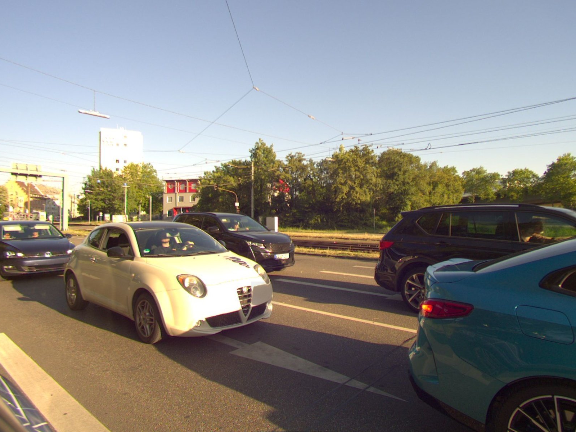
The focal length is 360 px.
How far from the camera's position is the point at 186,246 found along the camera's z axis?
6202 millimetres

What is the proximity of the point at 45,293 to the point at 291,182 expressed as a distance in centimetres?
5000

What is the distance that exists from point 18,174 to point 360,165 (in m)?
37.2

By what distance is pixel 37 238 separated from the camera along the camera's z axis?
31.8 feet

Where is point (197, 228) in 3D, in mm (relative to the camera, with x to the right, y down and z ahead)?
(-1481, 191, 5936)

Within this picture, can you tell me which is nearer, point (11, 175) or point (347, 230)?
point (11, 175)

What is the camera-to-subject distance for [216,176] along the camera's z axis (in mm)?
64819

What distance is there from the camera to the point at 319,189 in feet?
183

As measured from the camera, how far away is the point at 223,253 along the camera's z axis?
5.19m

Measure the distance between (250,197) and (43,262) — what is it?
5698 cm

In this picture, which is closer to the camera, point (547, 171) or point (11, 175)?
point (11, 175)

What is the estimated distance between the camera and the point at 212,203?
73938 mm

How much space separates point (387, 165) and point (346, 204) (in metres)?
8.06

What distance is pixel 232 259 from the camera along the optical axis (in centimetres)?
504

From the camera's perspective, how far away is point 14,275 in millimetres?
8562

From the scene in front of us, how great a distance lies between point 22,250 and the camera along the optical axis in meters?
8.73

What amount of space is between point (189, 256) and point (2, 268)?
21.6 feet

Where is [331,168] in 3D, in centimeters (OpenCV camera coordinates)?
(685, -727, 5661)

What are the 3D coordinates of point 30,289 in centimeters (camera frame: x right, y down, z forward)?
(-546, 152, 776)

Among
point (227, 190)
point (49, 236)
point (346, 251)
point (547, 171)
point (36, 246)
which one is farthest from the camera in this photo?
point (547, 171)

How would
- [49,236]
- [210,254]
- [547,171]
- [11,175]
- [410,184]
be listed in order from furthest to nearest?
[547,171] → [410,184] → [11,175] → [49,236] → [210,254]

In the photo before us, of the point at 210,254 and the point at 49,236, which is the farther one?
the point at 49,236

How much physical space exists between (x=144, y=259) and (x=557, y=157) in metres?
88.1
